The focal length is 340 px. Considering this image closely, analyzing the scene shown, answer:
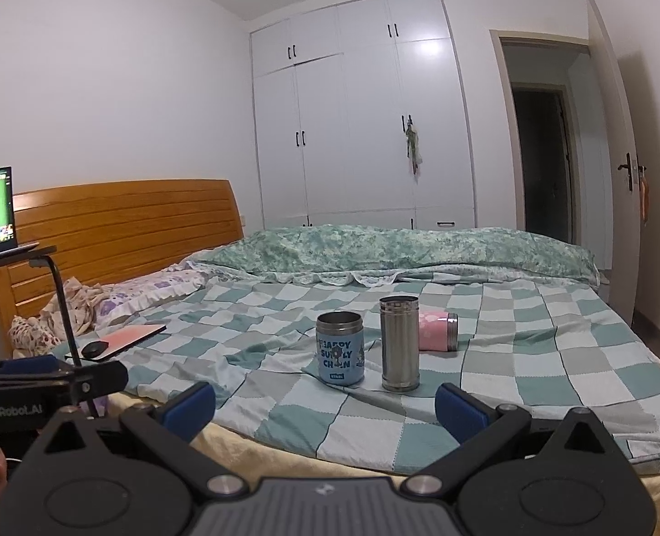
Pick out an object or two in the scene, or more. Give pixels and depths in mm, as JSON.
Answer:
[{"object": "pink cup", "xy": [438, 329], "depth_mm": 615}, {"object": "black mouse", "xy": [94, 349], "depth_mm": 700}, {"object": "folded green quilt", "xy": [416, 250], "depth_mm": 1258}, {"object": "tall steel cup", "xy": [399, 344], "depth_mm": 506}]

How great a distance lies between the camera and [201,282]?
1.384m

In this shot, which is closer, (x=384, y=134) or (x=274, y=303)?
(x=274, y=303)

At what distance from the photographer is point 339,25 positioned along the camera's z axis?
224.0 centimetres

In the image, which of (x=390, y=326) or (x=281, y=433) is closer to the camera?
(x=281, y=433)

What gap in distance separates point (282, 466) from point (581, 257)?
1.272m

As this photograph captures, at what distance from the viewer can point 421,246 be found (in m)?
1.263

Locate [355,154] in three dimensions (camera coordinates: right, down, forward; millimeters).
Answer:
(189, -837, 2414)

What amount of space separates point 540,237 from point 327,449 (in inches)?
48.98

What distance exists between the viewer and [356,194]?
247.0cm

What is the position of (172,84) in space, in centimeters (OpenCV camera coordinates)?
(-103.2, -126.1, 186.0)

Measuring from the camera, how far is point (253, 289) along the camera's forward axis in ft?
4.068

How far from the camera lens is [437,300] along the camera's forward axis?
956 mm

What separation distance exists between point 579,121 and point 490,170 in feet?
5.612

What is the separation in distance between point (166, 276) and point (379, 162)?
1657mm

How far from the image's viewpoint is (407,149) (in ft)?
7.390

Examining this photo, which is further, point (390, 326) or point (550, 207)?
point (550, 207)

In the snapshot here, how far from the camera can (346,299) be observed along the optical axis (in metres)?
1.058
